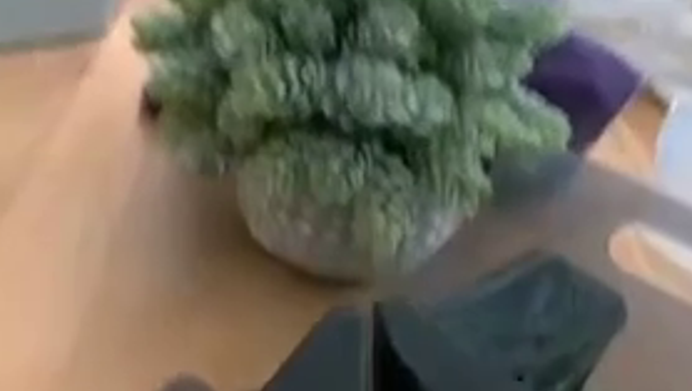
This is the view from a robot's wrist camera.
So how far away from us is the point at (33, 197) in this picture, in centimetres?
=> approximately 32.0 centimetres
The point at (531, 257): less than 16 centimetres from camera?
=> no
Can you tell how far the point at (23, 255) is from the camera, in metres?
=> approximately 0.290 metres
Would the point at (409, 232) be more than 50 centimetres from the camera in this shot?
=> no
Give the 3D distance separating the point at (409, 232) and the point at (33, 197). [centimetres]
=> approximately 15.5 centimetres
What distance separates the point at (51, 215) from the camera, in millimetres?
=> approximately 313 millimetres
